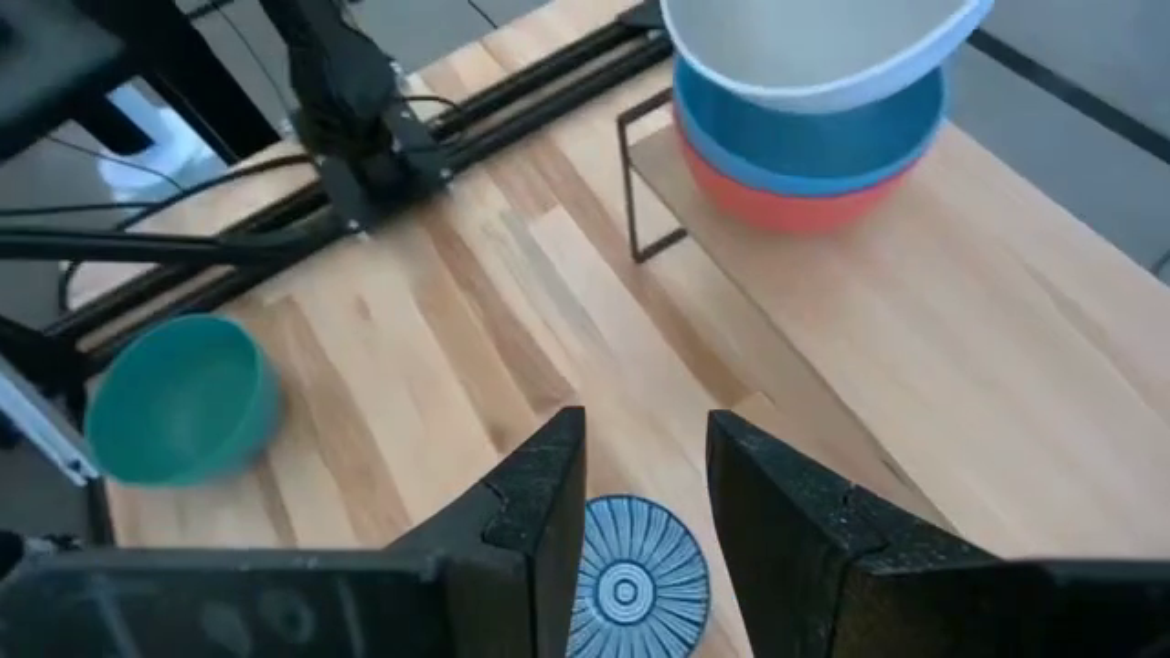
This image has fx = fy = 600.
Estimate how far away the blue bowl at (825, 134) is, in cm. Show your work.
Real size ≈ 13.6 cm
Opposite edges: (681, 123), (935, 136)
Apparent size = √((935 − 681)² + (136 − 123)²) = 254 px
Depth = focal length × real size / apparent size = 600 × 13.6 / 254 = 32.1 cm
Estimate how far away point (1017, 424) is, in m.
0.326
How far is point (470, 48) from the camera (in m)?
0.716
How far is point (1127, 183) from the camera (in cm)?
150.8
